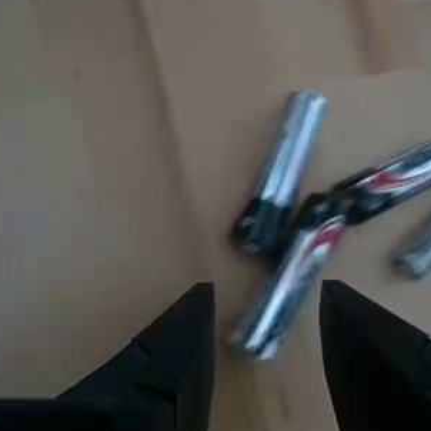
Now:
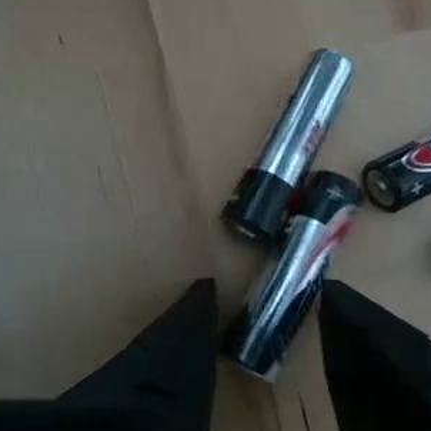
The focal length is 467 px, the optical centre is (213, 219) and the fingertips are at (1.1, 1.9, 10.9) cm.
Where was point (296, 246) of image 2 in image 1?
[287, 254]
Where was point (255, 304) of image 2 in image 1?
[255, 302]
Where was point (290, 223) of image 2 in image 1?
[286, 239]
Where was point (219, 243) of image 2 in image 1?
[221, 254]
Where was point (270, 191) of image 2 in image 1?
[269, 216]
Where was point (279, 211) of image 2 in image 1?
[275, 230]
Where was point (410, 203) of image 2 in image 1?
[370, 217]
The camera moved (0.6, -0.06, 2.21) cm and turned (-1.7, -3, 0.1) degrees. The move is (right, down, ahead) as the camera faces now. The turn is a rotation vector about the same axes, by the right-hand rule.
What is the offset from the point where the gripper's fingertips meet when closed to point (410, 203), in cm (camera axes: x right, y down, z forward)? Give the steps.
In image 1: (370, 217)
Lens distortion: small
With the camera's turn undone = (370, 217) rotated by (1.7, 3, -0.1) degrees = (398, 203)
Parallax in x = 398 - 410 = -12 px
Pixels from centre = 398 - 213 = 185 px
Depth = (focal length * move right - pixels from centre * move ahead) / parallax = (467 * 0.6 - 185 * 2.21) / (-12) = (280.2 - 408.85) / (-12) = -128.65 / (-12) = 10.7 cm
Right of the camera = (x - centre x) * depth / focal length = (410 - 213) * 10.7 / 467 = 4.5 cm
Down from the camera = (y - centre y) * depth / focal length = (203 - 219) * 10.7 / 467 = -0.4 cm
Offset = (right, down, depth) - fingertips = (4.5, -0.4, 10.7) - (1.1, 1.9, 10.9) = (3.4, -2.3, -0.2) cm
Is that point where the fingertips would close? no
